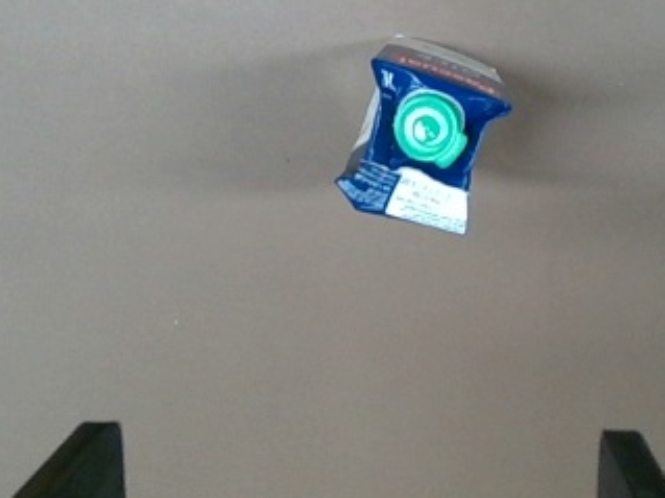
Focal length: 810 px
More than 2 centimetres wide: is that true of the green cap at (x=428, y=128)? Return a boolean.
True
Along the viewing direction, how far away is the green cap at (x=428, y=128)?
Maybe 14.7 inches.
